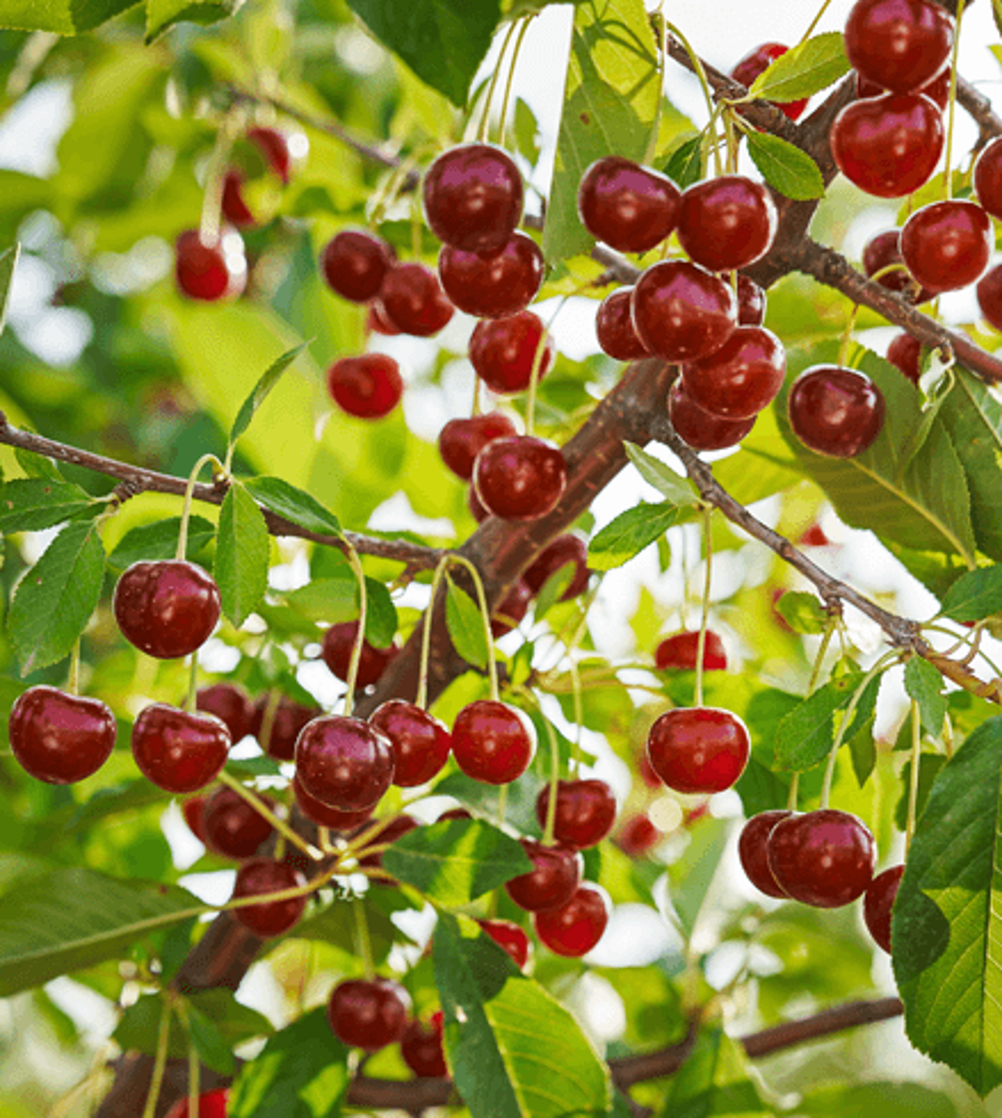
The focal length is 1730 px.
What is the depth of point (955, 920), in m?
0.314
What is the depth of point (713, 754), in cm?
34.8
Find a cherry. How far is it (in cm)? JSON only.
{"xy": [889, 142], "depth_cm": 31.5}
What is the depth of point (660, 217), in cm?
31.0
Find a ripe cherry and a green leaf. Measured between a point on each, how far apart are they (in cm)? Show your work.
Ripe cherry: at (473, 197), depth ≈ 31.8 cm
Green leaf: at (58, 598), depth ≈ 32.1 cm
Offset across the image ≈ 10.7 cm
Depth offset = 32.1 - 31.8 = 0.3 cm
Distance = √(offset across the image² + depth offset²) = √(10.7² + 0.3²) = 10.7 cm
